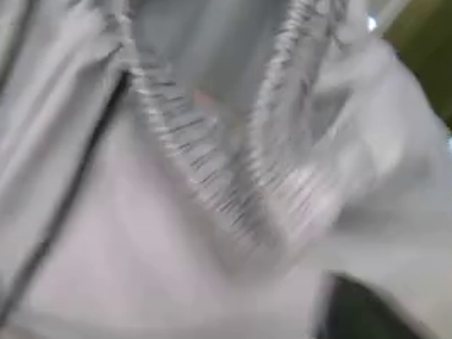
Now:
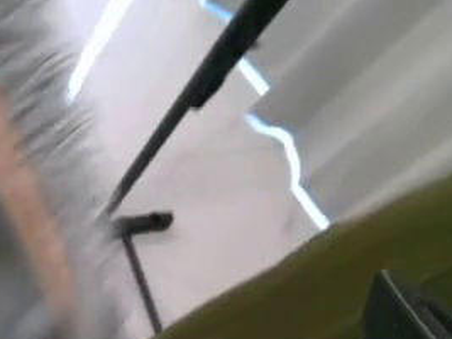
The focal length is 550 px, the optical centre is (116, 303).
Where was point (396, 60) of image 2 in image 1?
out of view
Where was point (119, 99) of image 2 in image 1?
out of view
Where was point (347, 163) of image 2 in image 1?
out of view
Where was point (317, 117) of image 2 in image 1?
out of view
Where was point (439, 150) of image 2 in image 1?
out of view
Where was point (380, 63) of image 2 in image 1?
out of view
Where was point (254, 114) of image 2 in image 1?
out of view
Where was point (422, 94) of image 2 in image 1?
out of view
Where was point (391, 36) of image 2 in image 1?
out of view
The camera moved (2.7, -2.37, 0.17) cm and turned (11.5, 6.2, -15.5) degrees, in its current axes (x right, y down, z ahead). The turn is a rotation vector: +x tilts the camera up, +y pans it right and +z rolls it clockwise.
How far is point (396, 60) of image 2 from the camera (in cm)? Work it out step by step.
Same point in image 1: out of view, so can't triangulate
Depth by eye ≈ 120.0 cm
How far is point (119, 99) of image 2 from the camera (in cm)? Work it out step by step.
Same point in image 1: out of view, so can't triangulate
Depth by eye ≈ 137.8 cm
